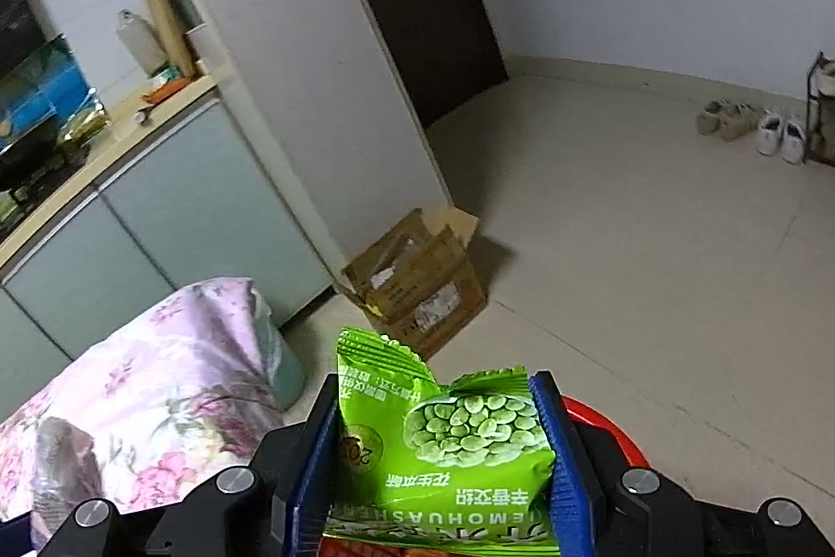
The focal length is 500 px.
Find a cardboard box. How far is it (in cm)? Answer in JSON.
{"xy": [414, 285], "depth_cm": 111.9}
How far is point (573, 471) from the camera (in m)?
0.080
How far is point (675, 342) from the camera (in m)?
0.990
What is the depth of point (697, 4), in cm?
139.3
